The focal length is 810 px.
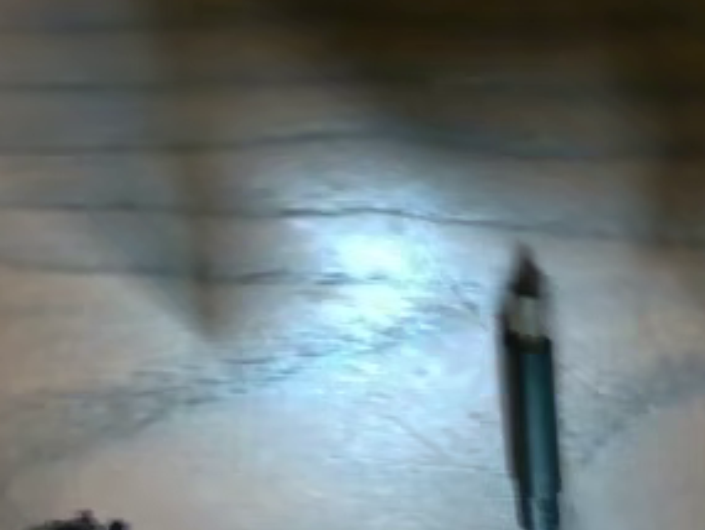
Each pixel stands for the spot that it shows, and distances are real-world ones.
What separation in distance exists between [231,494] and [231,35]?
0.08 meters

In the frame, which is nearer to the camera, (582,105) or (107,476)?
(582,105)

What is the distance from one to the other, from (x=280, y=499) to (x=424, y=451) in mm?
27

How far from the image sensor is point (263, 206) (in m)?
0.11

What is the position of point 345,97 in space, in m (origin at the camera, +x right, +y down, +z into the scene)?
(-0.001, -0.022, 0.107)

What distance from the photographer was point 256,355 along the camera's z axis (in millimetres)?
125

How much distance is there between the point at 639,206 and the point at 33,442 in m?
0.10

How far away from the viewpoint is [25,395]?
0.432 ft

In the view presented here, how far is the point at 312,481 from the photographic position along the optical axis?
5.31 inches

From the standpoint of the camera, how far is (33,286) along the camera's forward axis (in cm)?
12.3

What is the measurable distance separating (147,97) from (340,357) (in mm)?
47

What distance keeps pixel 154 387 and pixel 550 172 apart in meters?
0.07

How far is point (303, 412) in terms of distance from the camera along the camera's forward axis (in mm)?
129

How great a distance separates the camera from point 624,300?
0.12 m

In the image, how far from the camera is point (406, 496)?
0.443ft

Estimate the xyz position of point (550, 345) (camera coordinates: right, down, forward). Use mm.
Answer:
(29, 12, 118)

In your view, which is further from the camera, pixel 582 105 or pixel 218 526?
pixel 218 526

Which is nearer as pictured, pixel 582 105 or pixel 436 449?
pixel 582 105

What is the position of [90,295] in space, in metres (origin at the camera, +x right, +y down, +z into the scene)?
(-0.039, 0.005, 0.123)

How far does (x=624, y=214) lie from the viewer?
0.11 meters

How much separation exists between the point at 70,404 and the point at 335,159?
6.1 centimetres
